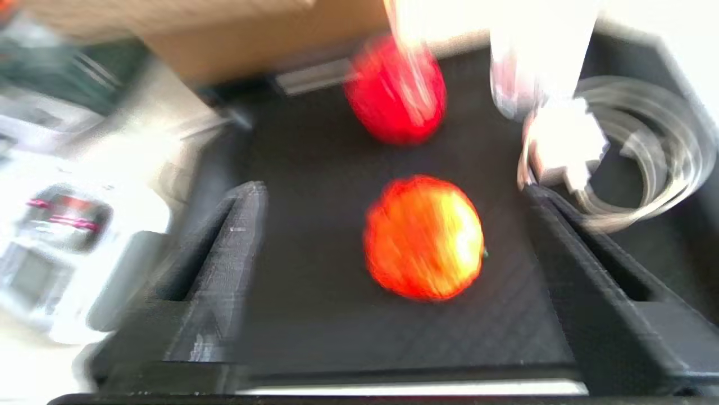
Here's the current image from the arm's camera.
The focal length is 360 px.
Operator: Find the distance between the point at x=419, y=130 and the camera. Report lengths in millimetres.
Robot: Approx. 344 mm
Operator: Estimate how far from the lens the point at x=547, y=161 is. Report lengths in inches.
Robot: Approx. 11.4 in
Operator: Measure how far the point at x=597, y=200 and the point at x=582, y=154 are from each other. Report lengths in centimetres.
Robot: Approx. 3.9 cm
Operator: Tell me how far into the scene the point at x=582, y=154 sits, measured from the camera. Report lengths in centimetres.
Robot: Approx. 28.4 cm
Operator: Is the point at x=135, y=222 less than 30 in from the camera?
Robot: Yes
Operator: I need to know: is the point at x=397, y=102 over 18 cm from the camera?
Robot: Yes
